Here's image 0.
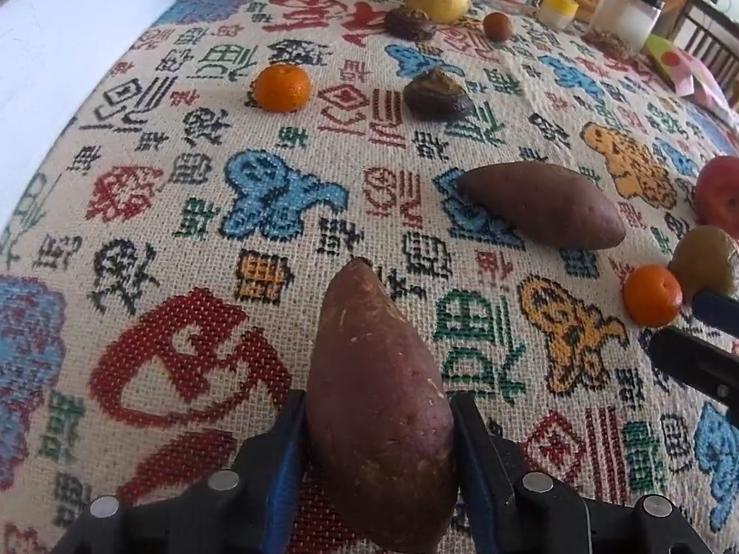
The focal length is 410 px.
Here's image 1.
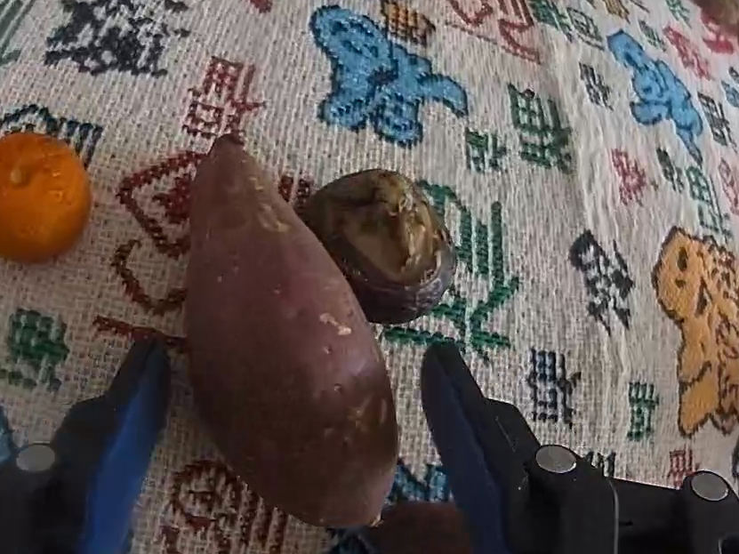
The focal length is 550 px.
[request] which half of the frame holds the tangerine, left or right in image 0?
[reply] right
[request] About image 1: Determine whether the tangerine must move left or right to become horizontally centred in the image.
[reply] right
